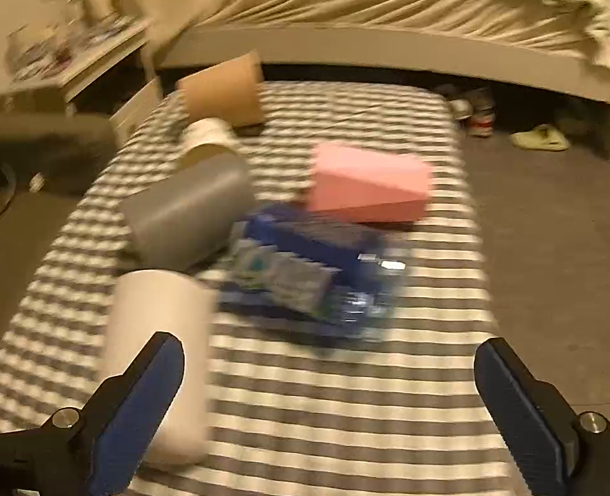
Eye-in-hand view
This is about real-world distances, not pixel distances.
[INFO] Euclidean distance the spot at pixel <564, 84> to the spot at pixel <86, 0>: 68.6 inches
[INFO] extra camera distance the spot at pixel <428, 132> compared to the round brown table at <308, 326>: can't see any round brown table
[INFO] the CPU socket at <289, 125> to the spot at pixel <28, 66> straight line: CPU socket not visible
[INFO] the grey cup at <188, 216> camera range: 10.8 inches
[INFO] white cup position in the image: <159, 303>
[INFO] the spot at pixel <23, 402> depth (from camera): 9.0 inches
